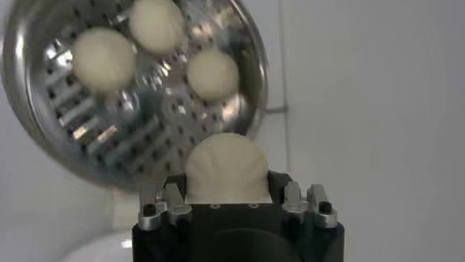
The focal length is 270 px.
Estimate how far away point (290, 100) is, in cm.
62.5
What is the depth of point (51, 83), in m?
0.32
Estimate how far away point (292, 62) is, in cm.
62.4
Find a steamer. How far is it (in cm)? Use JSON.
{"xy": [129, 69], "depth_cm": 33.1}
